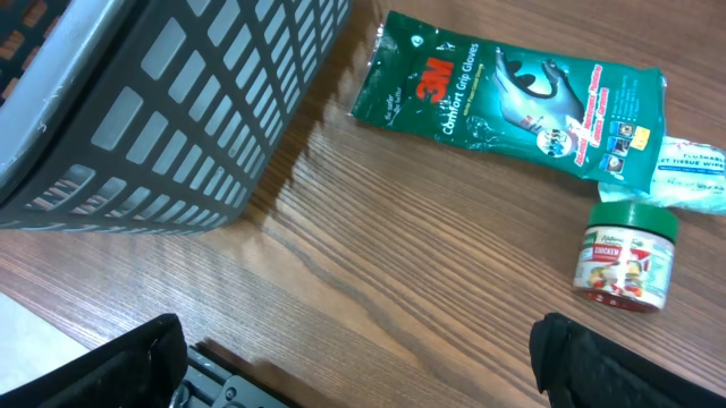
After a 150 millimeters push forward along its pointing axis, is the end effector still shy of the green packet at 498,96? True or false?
True
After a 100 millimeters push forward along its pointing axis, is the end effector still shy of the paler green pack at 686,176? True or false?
True
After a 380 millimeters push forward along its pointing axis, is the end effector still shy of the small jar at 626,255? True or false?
False
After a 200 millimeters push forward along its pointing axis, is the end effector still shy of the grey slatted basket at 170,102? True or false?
False
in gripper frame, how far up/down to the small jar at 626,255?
In the tool frame, the vertical correction needed to align with the small jar at 626,255 is 3.9 inches down.
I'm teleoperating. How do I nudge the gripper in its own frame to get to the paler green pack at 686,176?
The fingertips will meet the paler green pack at 686,176 after a gripper-frame move of 11.8 inches to the right, 2.1 inches down and 9.7 inches forward.
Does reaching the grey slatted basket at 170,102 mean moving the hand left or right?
The answer is left.
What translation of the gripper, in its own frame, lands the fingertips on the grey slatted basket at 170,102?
You'd move 3.7 inches to the left, 1.5 inches up and 4.5 inches forward.
